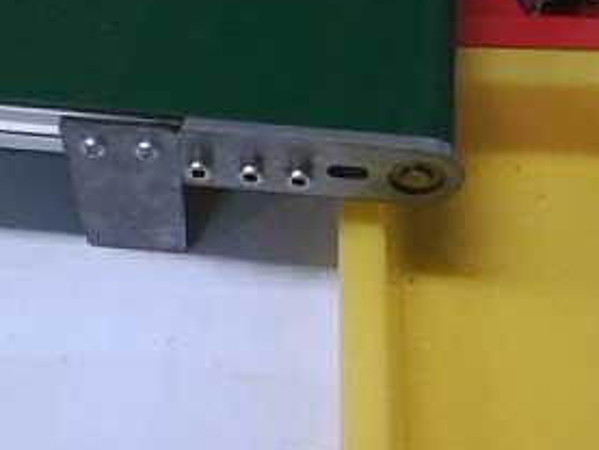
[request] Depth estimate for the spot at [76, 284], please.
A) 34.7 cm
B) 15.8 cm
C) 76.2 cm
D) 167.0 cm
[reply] A) 34.7 cm
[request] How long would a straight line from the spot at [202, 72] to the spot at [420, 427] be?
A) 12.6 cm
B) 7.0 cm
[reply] A) 12.6 cm
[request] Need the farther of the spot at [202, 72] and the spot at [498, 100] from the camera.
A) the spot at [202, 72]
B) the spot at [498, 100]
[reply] B) the spot at [498, 100]
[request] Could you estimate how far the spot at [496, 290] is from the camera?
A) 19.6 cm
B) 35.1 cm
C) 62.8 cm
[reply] B) 35.1 cm
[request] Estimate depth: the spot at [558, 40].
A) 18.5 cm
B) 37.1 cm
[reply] B) 37.1 cm
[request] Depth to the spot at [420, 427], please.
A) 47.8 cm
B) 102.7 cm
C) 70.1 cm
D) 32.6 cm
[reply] D) 32.6 cm
